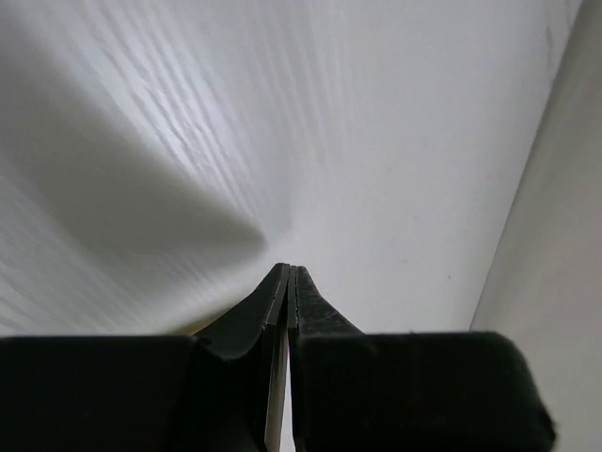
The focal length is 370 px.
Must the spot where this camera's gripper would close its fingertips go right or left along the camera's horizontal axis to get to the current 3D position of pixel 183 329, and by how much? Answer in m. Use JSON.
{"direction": "left", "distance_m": 0.043}

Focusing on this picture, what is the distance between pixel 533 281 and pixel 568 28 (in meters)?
0.327

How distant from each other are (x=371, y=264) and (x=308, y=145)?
0.367 ft

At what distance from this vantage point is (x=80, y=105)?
8.5cm

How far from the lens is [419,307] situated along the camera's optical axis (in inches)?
13.71

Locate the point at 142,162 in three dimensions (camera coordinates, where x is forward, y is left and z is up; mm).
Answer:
(102, 45, 19)

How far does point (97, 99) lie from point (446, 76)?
0.153m

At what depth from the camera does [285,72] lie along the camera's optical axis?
117mm

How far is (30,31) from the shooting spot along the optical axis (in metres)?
0.073

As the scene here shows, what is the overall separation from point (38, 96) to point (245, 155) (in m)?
0.059

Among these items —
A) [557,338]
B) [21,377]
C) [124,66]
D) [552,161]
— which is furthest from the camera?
[557,338]

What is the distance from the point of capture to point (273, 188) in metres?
0.141

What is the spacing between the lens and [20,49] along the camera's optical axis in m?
0.074

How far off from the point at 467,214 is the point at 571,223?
0.163 meters

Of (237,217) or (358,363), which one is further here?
(237,217)

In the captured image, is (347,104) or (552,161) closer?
(347,104)

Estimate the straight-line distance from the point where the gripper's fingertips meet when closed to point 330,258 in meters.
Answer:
0.050

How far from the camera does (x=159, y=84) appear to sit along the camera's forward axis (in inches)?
3.71

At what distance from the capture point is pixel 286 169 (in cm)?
14.0

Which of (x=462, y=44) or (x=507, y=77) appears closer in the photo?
(x=462, y=44)

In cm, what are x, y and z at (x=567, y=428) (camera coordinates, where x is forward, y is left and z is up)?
(60.2, -43.6, -32.6)

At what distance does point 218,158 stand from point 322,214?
6.5 centimetres

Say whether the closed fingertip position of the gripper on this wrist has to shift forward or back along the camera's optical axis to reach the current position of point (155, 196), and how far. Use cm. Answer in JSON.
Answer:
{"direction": "back", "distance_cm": 3.9}

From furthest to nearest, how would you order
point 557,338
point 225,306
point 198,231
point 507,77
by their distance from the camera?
point 557,338 → point 507,77 → point 225,306 → point 198,231

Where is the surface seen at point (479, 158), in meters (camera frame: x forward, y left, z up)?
(0.252, -0.121, 0.050)

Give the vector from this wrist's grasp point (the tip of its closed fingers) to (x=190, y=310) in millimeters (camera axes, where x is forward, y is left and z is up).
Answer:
(-2, 40, -15)

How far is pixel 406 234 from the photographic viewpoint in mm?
241
